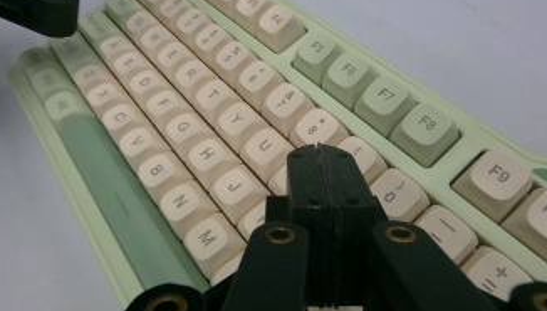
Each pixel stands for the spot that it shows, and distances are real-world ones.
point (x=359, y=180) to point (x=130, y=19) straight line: 174 millimetres.
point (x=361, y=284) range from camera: 77 millimetres.
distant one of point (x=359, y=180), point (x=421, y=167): Point (x=421, y=167).
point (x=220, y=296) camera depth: 64 millimetres.
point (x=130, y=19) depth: 203 millimetres.
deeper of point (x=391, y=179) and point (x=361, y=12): Point (x=361, y=12).
